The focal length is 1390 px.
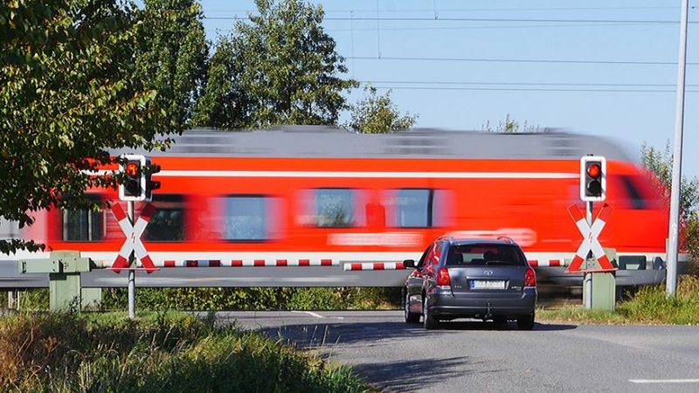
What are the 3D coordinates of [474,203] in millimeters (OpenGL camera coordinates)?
(2727, -163, -30359)

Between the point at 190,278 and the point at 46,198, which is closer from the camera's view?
the point at 46,198

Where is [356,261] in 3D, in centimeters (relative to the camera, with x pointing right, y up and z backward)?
(16, -140, -2991)

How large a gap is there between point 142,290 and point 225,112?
26.8 m

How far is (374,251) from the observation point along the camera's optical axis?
1184 inches

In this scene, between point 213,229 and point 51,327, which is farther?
point 213,229

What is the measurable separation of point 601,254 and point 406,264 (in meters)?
3.72

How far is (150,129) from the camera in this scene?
15.9 meters

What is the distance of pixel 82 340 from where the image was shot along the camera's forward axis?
14211 mm

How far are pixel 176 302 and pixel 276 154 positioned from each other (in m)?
5.70

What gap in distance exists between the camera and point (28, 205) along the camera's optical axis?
15789mm

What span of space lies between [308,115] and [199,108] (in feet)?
14.8

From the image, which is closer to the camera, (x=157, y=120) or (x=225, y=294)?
(x=157, y=120)

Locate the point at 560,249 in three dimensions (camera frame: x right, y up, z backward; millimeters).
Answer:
(4598, -1152, -30203)

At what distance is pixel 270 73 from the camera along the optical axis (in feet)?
186

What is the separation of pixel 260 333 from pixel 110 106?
366 centimetres

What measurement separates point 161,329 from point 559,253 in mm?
16271

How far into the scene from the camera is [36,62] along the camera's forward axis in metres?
9.04

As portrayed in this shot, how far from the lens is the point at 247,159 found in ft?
99.1

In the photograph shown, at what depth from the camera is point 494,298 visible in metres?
20.4

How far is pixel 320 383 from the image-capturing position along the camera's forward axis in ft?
36.8
